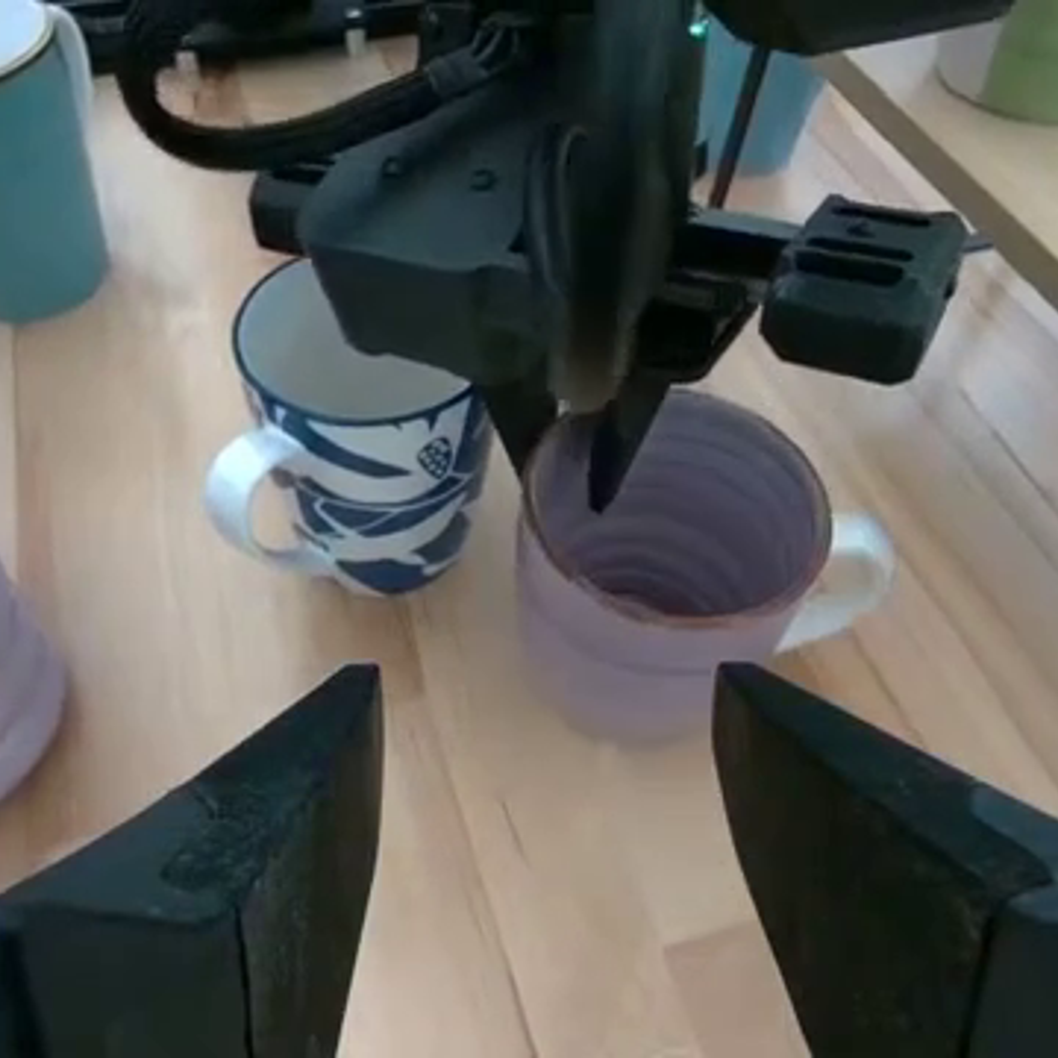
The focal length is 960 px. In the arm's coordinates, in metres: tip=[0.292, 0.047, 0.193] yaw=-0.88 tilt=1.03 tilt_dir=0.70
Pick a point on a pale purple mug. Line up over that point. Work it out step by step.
Pale purple mug: at (668, 559)
Going straight down, the gripper lands at: (507, 1049)
Error right in the picture ≈ 0.056 m
Error up in the picture ≈ 0.143 m
Picture right, in the arm's axes = (cos(yaw), sin(yaw)) = (cos(-0.88), sin(-0.88)) = (0.637, -0.771)
Picture up, in the arm's axes = (-sin(yaw), cos(yaw)) = (0.771, 0.637)
Move = error right × picture right + error up × picture up = 0.056 × (0.637, -0.771) + 0.143 × (0.771, 0.637) = (0.146, 0.048) m
Goal = tip + move = (0.292, 0.047) + (0.146, 0.048) = (0.438, 0.095) m
Length of the move = √(0.146² + 0.048²) = 0.154 m
Lined up already (within 0.02 m)? 0.154 ≥ 0.02, so no
